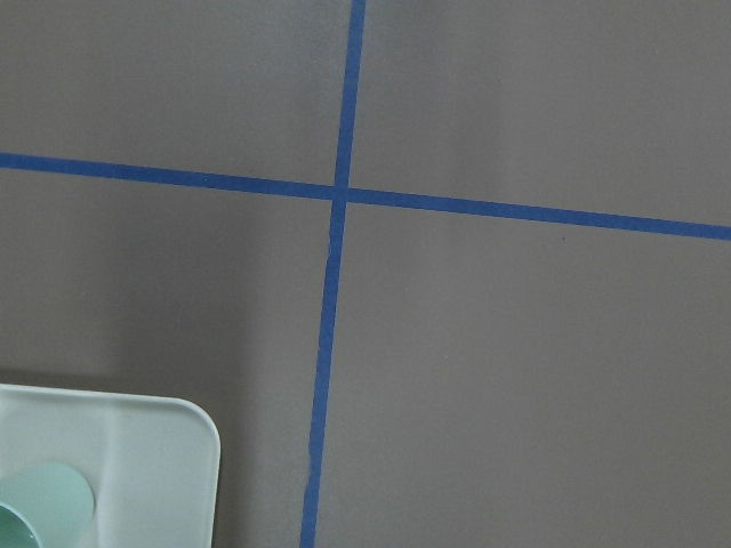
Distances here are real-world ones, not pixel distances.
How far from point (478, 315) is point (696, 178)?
19.6 centimetres

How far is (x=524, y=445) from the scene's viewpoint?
1.259 feet

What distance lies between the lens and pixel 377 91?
1.234 feet

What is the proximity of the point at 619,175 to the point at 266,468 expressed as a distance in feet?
1.091

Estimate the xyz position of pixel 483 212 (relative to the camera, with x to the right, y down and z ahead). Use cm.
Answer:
(8.5, -4.3, 38.2)

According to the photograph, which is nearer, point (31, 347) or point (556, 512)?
point (31, 347)

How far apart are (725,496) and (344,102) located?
0.409 m

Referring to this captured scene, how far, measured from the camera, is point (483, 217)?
0.382 metres

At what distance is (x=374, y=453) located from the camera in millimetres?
375

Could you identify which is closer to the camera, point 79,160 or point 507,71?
point 79,160

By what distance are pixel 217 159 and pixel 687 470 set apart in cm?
41.4

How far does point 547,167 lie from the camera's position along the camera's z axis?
385 mm

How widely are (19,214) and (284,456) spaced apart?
0.808ft

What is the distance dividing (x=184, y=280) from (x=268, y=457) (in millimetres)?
137

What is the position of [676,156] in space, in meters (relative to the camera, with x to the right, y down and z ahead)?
(0.233, -0.086, 0.393)

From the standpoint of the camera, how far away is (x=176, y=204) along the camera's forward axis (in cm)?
36.6

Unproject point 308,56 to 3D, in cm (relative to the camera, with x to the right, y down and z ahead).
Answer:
(-4.0, -15.3, 37.3)

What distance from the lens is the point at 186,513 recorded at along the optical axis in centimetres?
36.2

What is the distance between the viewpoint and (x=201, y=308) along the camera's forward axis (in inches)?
14.43

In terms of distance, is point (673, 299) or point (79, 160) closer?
point (79, 160)

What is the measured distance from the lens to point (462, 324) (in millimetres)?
380
